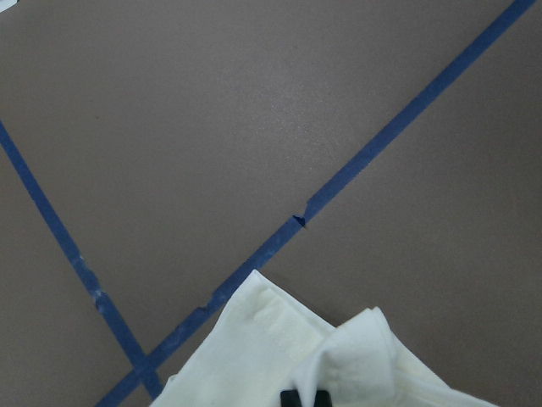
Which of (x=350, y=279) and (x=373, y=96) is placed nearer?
(x=350, y=279)

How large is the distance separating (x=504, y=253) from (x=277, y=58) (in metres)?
0.197

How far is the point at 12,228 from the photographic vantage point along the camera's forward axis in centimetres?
29.8

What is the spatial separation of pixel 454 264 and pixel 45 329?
25.2cm

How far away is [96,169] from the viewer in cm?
30.0

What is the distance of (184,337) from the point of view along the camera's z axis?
0.751 feet

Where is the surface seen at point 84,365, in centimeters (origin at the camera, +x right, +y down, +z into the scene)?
(-11.5, 9.9, 23.8)

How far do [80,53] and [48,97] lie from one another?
0.049 m

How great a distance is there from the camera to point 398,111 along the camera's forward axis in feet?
0.809

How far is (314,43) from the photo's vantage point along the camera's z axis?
28.5 cm

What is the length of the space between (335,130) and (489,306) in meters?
0.133

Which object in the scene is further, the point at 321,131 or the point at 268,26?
the point at 268,26

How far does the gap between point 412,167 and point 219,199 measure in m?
0.123

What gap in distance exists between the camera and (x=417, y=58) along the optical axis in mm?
256

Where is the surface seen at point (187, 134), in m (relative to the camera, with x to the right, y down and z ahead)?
(-0.062, -0.050, 0.288)

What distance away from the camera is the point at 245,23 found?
1.023 ft

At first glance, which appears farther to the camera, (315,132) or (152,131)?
(152,131)

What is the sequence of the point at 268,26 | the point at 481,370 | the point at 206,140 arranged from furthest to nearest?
the point at 268,26, the point at 206,140, the point at 481,370

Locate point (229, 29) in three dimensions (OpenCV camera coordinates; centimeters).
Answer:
(-3.5, -13.9, 31.5)

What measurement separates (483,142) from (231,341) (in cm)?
18.2

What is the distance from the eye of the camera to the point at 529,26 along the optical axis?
0.791 feet

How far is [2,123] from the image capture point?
13.81 inches

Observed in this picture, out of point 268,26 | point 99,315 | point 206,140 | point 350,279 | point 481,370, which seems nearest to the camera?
point 481,370
